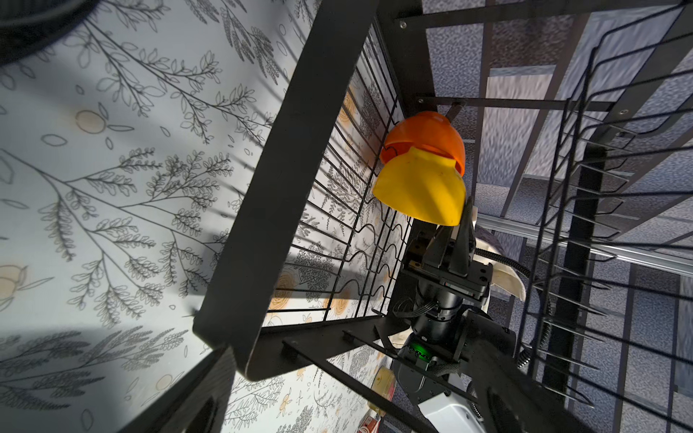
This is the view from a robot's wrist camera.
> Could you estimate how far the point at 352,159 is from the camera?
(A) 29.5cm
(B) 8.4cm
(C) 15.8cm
A
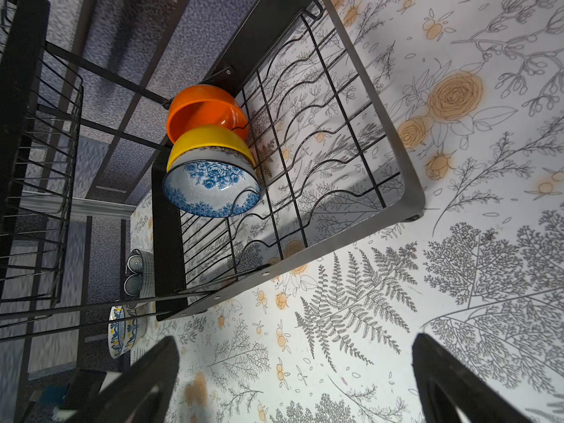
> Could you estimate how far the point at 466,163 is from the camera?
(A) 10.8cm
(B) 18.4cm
B
